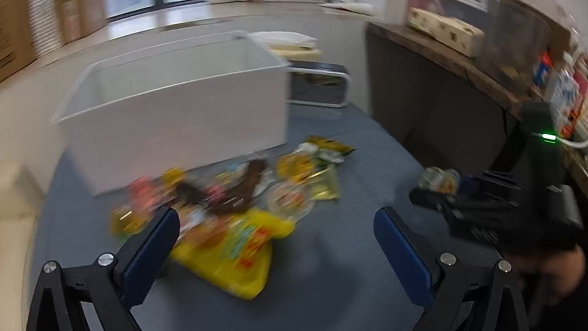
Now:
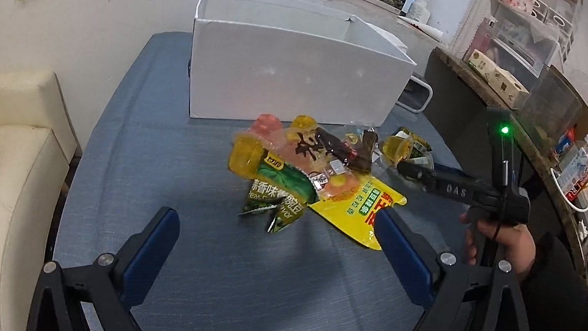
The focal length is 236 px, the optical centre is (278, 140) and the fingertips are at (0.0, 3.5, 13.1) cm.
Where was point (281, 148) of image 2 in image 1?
[145, 210]
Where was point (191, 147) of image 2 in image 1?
[93, 222]
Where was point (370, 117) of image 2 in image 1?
[260, 140]
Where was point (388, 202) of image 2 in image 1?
[264, 237]
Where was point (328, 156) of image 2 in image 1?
[186, 207]
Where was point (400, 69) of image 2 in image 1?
[274, 78]
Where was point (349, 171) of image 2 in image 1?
[213, 217]
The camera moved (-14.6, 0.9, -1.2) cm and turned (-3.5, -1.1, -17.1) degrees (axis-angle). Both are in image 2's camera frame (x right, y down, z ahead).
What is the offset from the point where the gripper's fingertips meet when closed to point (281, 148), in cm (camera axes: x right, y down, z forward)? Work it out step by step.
Match in image 1: (145, 210)
Lens distortion: too large to triangulate
Depth by eye: about 22.1 cm
Right of the camera = (x - centre x) * depth / focal length = (281 - 278) * 22.1 / 236 = 0.3 cm
Down from the camera = (y - centre y) * depth / focal length = (148 - 140) * 22.1 / 236 = 0.7 cm
Offset = (right, down, depth) - fingertips = (0.3, 0.7, 22.1) - (0.0, 3.5, 13.1) = (0.3, -2.8, 9.0) cm
Would closing now pinch that exact spot? no
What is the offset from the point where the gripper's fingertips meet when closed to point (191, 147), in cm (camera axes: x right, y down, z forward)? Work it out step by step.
Match in image 1: (93, 222)
Lens distortion: too large to triangulate
Depth by eye: about 23.4 cm
Right of the camera: about -9.1 cm
Down from the camera: about 0.7 cm
Offset = (right, down, depth) - fingertips = (-9.1, 0.7, 23.4) - (0.0, 3.5, 13.1) = (-9.1, -2.8, 10.3) cm
Would closing now pinch that exact spot? no
